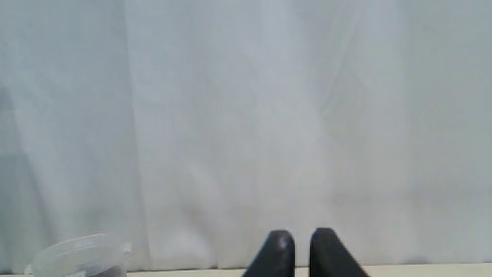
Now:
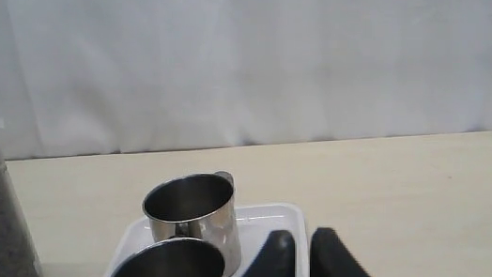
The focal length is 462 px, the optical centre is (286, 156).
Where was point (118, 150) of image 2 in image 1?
[216, 266]
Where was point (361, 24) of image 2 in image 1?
[451, 151]
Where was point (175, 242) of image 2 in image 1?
out of view
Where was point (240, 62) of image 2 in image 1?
[333, 185]
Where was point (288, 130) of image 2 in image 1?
[379, 251]
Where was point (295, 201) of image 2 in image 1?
out of view
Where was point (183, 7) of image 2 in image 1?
[283, 137]
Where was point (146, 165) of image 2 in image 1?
out of view
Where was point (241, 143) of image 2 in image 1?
hidden
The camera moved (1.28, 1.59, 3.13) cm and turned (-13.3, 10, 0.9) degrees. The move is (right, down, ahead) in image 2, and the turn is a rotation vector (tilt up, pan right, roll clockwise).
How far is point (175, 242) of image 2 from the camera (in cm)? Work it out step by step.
In image 1: out of view, so can't triangulate
Depth ≈ 37.6 cm
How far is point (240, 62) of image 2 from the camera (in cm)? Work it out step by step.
In image 1: (333, 185)
Lens distortion: small
Corrected for the turn = (333, 185) rotated by (13.3, -10, -0.9) degrees = (251, 77)
Disparity in y = 77 − 62 = 15 px
Pixels from centre = 77 − 156 = -79 px
Depth = (focal length × move down − pixels from centre × move ahead) / disparity = (462 × 1.59 − (-79) × 3.13) / 15 = (734.58 − (-247.27)) / 15 = 981.85 / 15 = 65.5 cm
